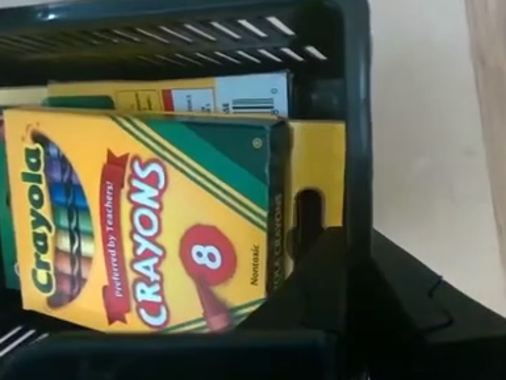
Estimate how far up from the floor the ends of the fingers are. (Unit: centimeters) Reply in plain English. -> I'd estimate 6.9 cm.
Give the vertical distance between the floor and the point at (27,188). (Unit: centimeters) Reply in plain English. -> It's 4.8 cm up.
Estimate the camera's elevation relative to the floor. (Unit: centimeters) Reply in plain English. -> It's 17.6 cm up.
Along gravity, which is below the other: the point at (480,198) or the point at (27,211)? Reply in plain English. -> The point at (480,198) is lower.
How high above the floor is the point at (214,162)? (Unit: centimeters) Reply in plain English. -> Its height is 6.7 cm.
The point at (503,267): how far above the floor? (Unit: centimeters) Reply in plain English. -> It's 0.0 cm up.
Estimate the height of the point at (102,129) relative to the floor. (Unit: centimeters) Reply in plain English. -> It's 5.8 cm up.
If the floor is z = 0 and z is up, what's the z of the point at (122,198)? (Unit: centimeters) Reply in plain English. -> Its height is 5.9 cm.
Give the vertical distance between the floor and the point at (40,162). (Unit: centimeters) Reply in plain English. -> Its height is 5.1 cm.
